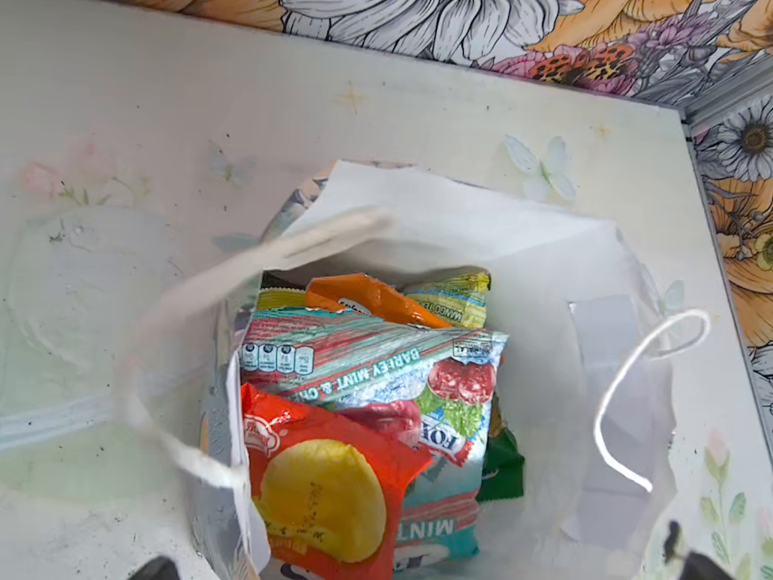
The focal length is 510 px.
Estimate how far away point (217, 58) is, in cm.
42.3
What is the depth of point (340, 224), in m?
0.21
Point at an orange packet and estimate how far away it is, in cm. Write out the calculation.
Pixel: (331, 476)
Edge pixels: (292, 564), (340, 415)
Size in the image = sqrt((340 - 292)^2 + (564 - 415)^2) = 157 px
Physical size: about 7.3 cm
Depth = focal length * physical size / size in the image = 510 * 7.3 / 157 = 23.7 cm
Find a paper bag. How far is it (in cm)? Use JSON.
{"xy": [591, 294], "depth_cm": 27.1}
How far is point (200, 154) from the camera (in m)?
0.40
